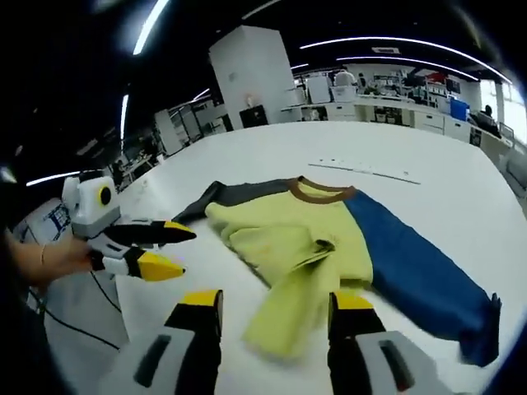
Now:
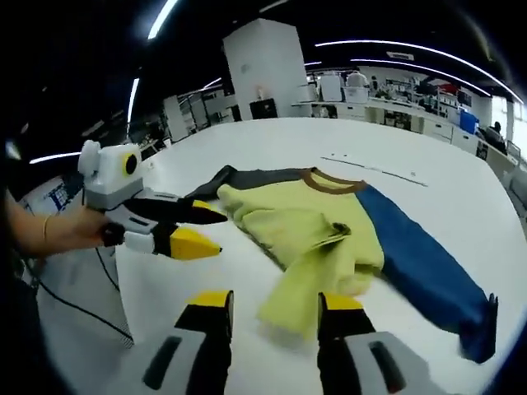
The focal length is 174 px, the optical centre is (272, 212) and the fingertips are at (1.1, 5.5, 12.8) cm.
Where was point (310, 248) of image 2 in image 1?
[291, 268]
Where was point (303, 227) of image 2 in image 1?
[289, 244]
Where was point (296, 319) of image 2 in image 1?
[280, 342]
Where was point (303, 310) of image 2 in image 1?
[286, 333]
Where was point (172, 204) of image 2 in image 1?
[146, 227]
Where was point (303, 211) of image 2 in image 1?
[289, 226]
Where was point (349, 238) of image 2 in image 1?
[334, 254]
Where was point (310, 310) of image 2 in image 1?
[294, 333]
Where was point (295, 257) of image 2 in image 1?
[278, 279]
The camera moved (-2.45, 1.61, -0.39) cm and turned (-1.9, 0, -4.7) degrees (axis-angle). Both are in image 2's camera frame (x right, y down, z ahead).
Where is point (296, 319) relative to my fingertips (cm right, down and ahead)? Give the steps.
Same point in image 1: (280, 342)
Lens distortion: too large to triangulate
Estimated depth ~ 13.8 cm
Right of the camera ~ 2.3 cm
Down from the camera ~ 9.9 cm
From the fingertips = (right, down, depth) - fingertips = (2.3, 9.9, 13.8) - (1.1, 5.5, 12.8) = (1.2, 4.4, 1.0) cm
If I closed now, would that point be between the fingertips? no
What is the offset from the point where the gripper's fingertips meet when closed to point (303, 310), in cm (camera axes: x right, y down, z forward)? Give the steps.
Same point in image 1: (286, 333)
Lens distortion: too large to triangulate
Estimated depth ~ 14.5 cm
Right of the camera ~ 3.0 cm
Down from the camera ~ 9.3 cm
From the fingertips = (right, down, depth) - fingertips = (3.0, 9.3, 14.5) - (1.1, 5.5, 12.8) = (1.9, 3.8, 1.7) cm
If I closed now, would that point be between the fingertips? no
